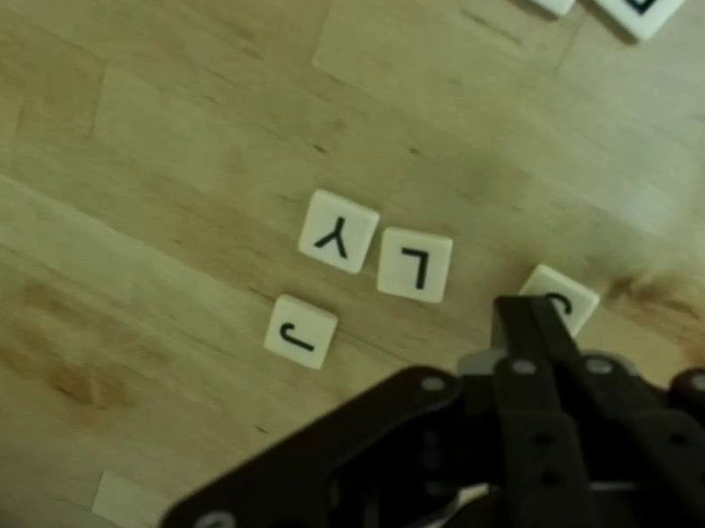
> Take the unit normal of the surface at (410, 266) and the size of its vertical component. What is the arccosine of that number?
approx. 1 deg
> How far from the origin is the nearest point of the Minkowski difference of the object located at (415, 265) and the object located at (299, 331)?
approx. 17 mm
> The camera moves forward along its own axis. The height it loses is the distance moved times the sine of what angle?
approx. 63 deg
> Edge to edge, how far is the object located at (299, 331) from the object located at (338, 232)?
approx. 15 mm
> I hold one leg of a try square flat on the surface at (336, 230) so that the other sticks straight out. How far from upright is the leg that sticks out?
approx. 1 deg
